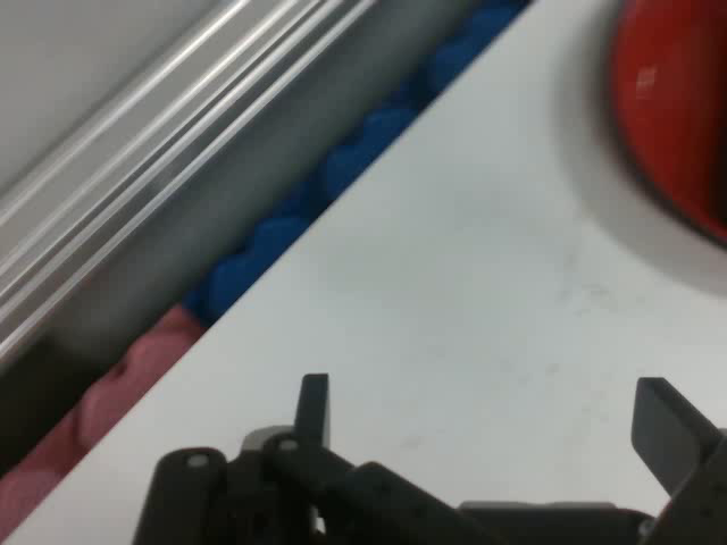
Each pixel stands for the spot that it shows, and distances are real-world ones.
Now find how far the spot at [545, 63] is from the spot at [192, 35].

8.6 in

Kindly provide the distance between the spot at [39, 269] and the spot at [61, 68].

4.4 in

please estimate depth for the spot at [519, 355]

14.7 in

